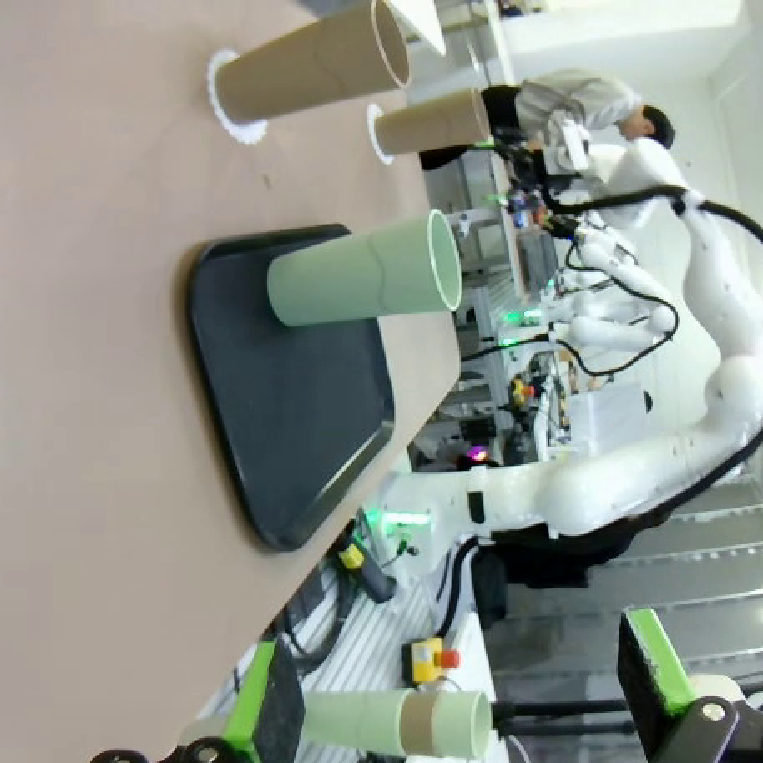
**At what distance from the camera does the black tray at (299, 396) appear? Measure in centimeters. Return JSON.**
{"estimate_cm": 56.3}

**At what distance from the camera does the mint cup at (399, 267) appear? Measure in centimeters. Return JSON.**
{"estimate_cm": 47.5}

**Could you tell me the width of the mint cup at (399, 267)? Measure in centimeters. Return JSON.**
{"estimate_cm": 7.3}

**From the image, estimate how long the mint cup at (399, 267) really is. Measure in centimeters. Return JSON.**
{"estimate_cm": 17.1}

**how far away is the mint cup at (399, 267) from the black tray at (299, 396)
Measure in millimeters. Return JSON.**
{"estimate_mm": 165}

